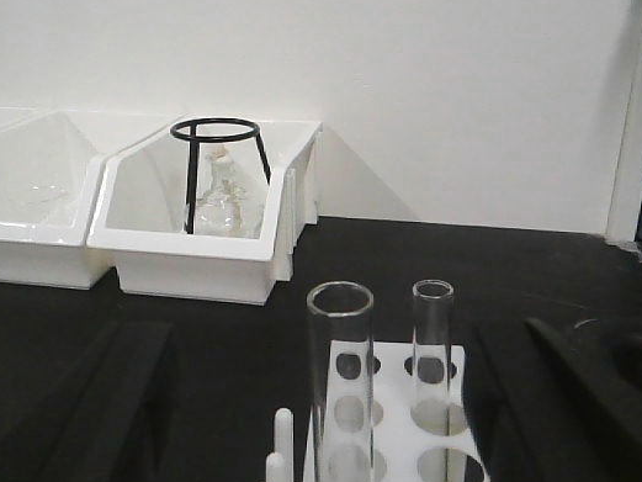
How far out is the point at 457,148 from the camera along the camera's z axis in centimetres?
65.1

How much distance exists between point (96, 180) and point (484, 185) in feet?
1.299

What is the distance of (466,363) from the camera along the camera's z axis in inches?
4.08

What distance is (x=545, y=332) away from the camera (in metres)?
0.100

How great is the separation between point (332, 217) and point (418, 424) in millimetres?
468

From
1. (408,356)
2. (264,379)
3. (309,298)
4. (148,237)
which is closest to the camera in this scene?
(309,298)

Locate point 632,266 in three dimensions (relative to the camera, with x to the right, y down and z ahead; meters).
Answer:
(0.294, 0.024, 0.582)

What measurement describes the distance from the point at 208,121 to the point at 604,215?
42.5 cm

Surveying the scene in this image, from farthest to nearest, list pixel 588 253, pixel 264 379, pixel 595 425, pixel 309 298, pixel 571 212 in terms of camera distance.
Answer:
pixel 571 212 → pixel 588 253 → pixel 264 379 → pixel 309 298 → pixel 595 425

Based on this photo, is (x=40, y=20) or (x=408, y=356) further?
(x=40, y=20)

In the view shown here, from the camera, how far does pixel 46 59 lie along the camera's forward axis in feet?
2.255

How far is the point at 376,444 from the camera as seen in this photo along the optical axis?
233mm

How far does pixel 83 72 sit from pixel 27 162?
12.4cm

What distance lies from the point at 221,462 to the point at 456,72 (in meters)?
0.446

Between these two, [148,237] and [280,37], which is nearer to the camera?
[148,237]

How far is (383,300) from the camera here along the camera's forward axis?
0.524 metres

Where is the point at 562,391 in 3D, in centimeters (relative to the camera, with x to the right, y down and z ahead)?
(3.4, 2.1, 8.9)

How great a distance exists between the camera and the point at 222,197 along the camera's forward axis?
572mm

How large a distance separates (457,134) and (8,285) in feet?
1.505

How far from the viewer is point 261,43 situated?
64.1cm

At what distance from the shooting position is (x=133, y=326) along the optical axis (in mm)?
105

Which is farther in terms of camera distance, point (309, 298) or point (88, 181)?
point (88, 181)

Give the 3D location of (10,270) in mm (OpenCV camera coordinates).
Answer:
(-271, 25, 541)
